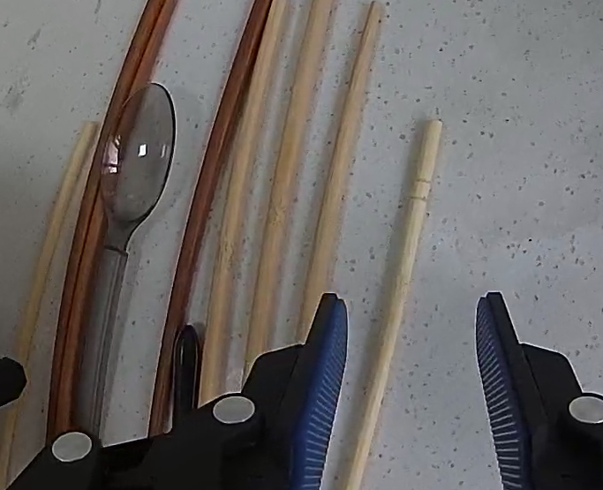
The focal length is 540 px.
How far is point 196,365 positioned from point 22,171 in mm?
121

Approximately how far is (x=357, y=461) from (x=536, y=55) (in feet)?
0.467

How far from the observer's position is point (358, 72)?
0.561 feet

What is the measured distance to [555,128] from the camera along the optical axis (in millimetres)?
153

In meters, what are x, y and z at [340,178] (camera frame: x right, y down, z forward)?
(0.012, -0.021, 0.169)

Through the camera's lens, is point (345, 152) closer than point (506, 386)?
No

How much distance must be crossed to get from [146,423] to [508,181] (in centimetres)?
15.0

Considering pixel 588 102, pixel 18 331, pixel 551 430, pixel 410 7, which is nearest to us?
pixel 551 430

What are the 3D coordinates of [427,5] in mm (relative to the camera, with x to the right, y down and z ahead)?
(42, -83, 171)

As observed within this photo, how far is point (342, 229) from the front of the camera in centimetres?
17.1

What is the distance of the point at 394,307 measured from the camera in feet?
0.528

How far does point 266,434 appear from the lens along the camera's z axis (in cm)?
8.1

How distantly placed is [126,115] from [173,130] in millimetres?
22

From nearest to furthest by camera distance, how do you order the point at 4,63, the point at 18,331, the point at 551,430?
the point at 551,430 < the point at 18,331 < the point at 4,63

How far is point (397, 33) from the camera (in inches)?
6.83

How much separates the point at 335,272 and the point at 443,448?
0.064m

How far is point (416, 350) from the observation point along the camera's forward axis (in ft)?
0.522

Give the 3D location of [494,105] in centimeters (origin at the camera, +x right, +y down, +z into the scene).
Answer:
(6.1, -4.4, 16.0)

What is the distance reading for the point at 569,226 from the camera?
0.149 m

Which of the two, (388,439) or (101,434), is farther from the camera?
(101,434)

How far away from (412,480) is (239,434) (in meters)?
0.097

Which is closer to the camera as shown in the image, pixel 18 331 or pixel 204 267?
pixel 204 267

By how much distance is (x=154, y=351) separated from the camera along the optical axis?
0.187 meters
